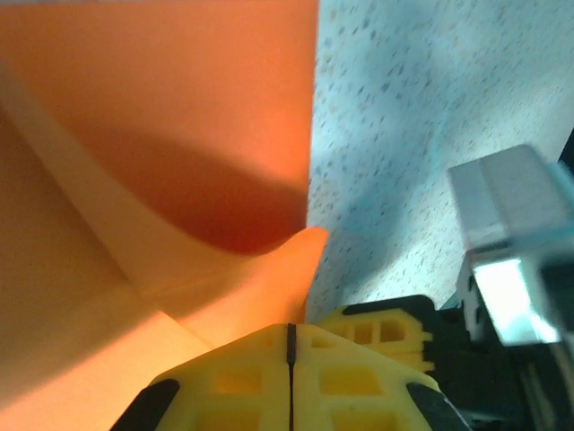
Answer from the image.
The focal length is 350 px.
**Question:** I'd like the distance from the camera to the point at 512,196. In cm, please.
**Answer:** 8.6 centimeters.

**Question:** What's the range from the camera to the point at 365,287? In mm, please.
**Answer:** 188 millimeters.

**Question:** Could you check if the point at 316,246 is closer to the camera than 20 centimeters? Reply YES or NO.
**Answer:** YES.

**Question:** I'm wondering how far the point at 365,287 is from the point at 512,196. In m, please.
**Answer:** 0.112 meters.

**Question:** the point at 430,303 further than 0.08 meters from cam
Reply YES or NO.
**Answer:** YES.

